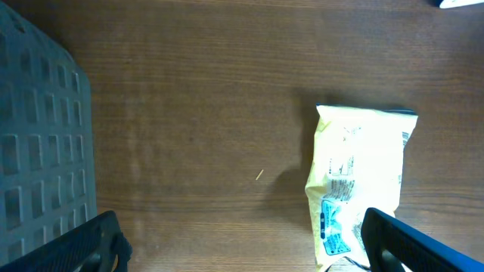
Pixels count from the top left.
Prompt: Give the horizontal offset in the image from the fingertips to the grey basket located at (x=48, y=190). Use metres. Reply in plain English.
Response: Relative to the jaws, the side-to-side position of the grey basket is 0.174m to the left.

Prompt: Is the packet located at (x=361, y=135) to your left, gripper-wise? (yes/no)
Response: No

Prompt: What distance is the packet from the camera at (metres)? Reply in plain English.
Response: The estimated depth of the packet from the camera is 0.294m.

